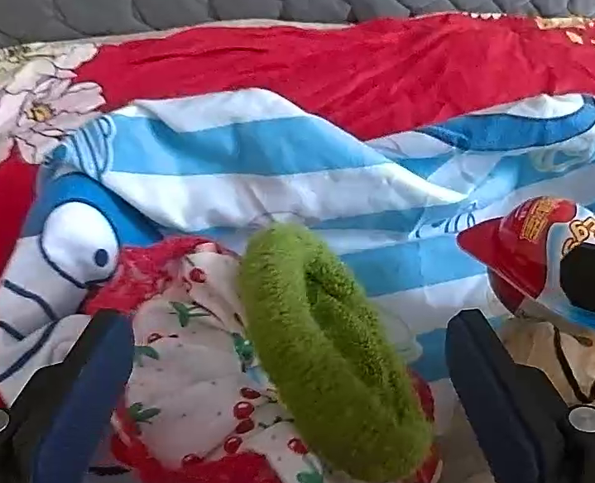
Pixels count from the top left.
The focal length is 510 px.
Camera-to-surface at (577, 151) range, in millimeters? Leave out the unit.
227
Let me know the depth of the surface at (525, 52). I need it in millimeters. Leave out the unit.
350
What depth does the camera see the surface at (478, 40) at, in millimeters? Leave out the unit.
348
